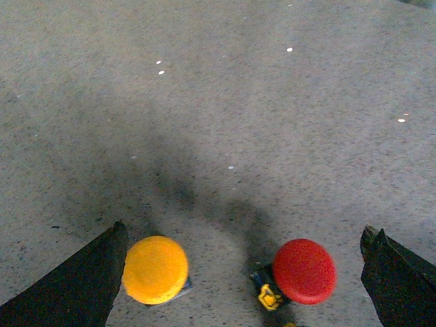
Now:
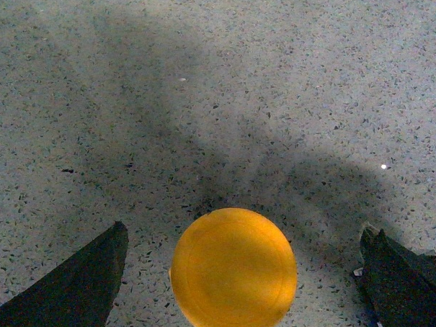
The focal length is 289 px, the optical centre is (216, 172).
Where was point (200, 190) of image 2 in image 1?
[148, 232]
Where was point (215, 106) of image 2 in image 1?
[157, 174]
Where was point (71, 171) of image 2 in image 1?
[58, 227]
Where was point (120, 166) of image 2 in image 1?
[93, 220]
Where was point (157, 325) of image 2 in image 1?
[121, 324]
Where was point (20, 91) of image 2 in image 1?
[17, 174]
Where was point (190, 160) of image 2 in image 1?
[141, 212]
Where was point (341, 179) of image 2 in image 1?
[243, 216]
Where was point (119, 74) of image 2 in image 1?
[90, 156]
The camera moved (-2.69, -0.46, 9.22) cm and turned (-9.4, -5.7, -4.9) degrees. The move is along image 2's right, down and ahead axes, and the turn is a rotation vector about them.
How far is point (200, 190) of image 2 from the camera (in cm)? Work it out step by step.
In image 1: (148, 232)
Lens distortion: small
With the camera's turn undone = (148, 232) rotated by (9.4, 5.7, 4.9) degrees = (176, 179)
Disparity in x = 176 - 200 = -24 px
Pixels from centre = 176 - 216 = -40 px
Depth = (focal length · move right - pixels from centre · move ahead) / disparity = (289 · (-2.69) - (-40) · 9.22) / (-24) = (-777.41 - (-368.8)) / (-24) = -408.61 / (-24) = 17.0 cm
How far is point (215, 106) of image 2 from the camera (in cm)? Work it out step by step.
In image 1: (157, 174)
Lens distortion: small
With the camera's turn undone = (157, 174) rotated by (9.4, 5.7, 4.9) degrees = (188, 123)
Disparity in x = 188 - 215 = -27 px
Pixels from centre = 188 - 216 = -28 px
Depth = (focal length · move right - pixels from centre · move ahead) / disparity = (289 · (-2.69) - (-28) · 9.22) / (-27) = (-777.41 - (-258.16)) / (-27) = -519.25 / (-27) = 19.2 cm
